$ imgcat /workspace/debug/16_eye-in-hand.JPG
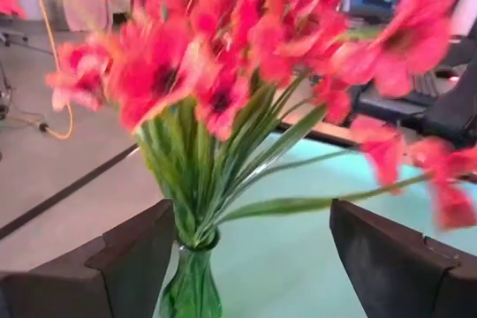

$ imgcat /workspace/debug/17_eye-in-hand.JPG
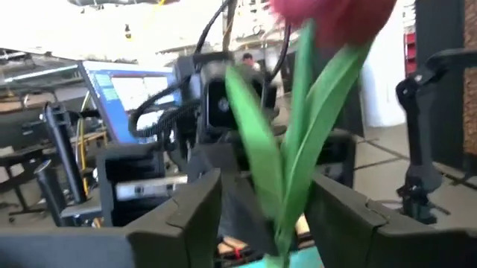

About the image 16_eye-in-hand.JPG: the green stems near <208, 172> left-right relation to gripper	left
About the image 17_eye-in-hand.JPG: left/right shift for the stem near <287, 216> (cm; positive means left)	-1.0
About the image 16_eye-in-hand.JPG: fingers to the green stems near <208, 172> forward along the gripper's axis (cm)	7.4
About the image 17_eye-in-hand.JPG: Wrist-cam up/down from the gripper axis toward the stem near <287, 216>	down
